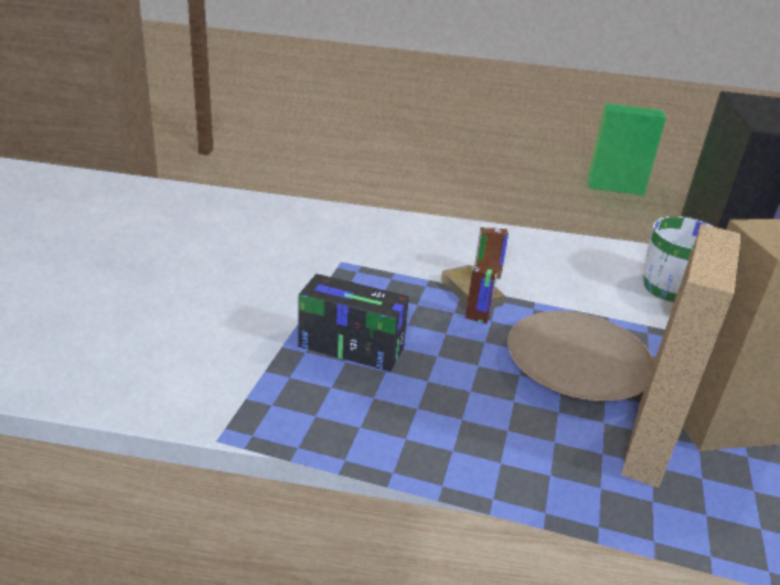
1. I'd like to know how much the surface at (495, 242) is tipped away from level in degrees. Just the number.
90
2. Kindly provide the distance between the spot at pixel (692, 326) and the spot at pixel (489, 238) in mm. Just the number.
359
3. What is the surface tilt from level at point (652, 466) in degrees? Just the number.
90
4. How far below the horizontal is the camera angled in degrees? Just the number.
33
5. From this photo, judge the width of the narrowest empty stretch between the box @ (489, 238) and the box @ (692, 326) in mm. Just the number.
250
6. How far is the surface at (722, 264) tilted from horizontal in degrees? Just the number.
0
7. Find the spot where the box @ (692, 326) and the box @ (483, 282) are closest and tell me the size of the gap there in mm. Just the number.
186
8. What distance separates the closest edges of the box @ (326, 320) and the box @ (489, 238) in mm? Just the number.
179
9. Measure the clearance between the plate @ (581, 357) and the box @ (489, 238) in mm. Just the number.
101
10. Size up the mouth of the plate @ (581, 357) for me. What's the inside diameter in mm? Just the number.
149
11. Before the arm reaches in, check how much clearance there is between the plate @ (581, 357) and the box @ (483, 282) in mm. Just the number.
35
